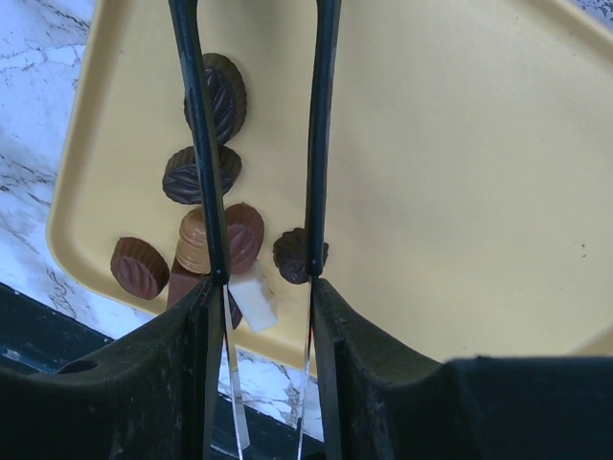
1. Point (108, 299) vs the chocolate at (180, 180), which is nearer the lens? Reply in plain English.
Between point (108, 299) and the chocolate at (180, 180), the one more in the foreground is the chocolate at (180, 180).
2. What is the depth value of point (64, 121), in centimeters? Reply in plain English.
Measured from the camera, point (64, 121) is 18.2 cm away.
3. What is the distance between the camera and point (400, 33), in centimeters? Reply in plain English.
Looking through the camera, point (400, 33) is about 15.8 cm away.
4. Camera distance of point (518, 161), in centimeters? Reply in plain English.
The photo places point (518, 161) at a depth of 18.8 cm.
5. How far is point (303, 71) from where the picture was taken, in centimeters? Reply in plain English.
From the lens, point (303, 71) is about 16.7 cm away.
